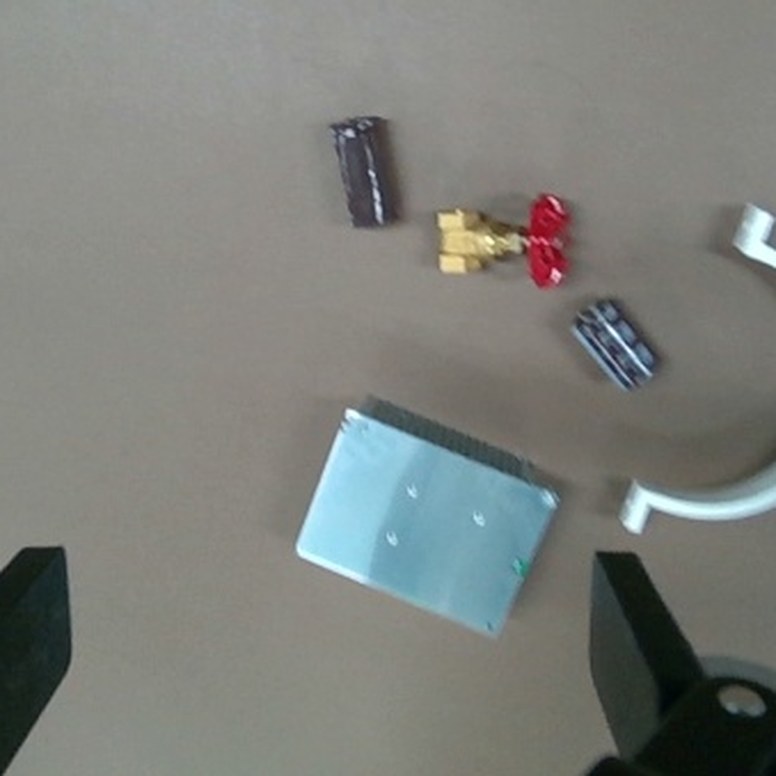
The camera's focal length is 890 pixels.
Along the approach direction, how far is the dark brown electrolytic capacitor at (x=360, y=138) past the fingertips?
35.1 cm

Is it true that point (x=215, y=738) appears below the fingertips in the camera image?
yes

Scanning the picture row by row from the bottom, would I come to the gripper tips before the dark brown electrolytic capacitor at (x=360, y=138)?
yes

